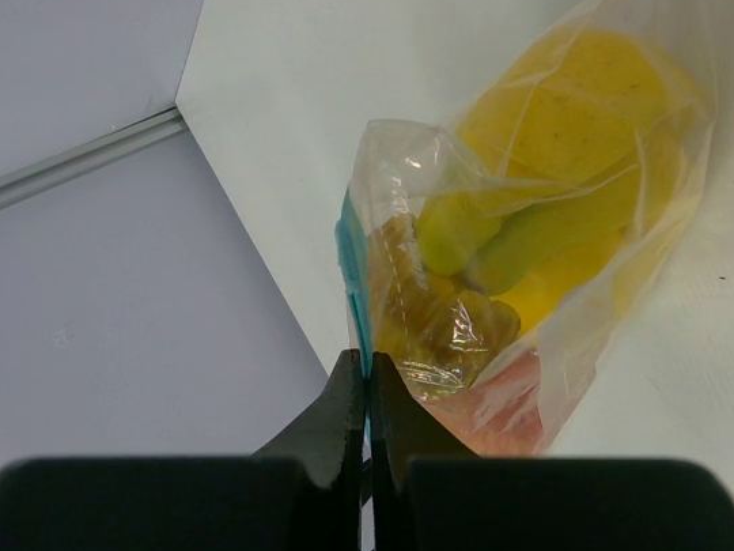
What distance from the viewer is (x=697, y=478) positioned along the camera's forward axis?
33 millimetres

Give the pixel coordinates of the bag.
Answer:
(566, 361)

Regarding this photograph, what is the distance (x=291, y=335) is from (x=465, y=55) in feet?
2.012

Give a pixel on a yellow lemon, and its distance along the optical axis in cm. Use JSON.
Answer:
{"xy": [587, 95], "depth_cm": 17.7}

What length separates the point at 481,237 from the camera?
15.7cm

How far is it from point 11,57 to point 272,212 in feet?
0.945

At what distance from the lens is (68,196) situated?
711 mm

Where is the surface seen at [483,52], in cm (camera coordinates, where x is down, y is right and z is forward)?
(-11.0, 5.8, 26.5)

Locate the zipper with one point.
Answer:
(348, 257)

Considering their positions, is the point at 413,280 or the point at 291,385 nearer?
the point at 413,280

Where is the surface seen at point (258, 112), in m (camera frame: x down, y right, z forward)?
(-0.159, -0.105, 0.523)

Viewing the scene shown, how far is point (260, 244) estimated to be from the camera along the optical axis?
0.748 m

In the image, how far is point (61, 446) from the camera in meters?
0.685

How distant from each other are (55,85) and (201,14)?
0.506 ft

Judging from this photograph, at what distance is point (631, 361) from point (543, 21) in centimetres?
18.0

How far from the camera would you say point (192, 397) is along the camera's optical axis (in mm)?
759

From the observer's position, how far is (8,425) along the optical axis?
26.09 inches

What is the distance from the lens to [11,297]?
67.4 cm

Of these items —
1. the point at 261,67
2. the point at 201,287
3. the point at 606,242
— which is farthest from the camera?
the point at 201,287

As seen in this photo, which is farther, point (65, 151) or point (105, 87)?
point (65, 151)
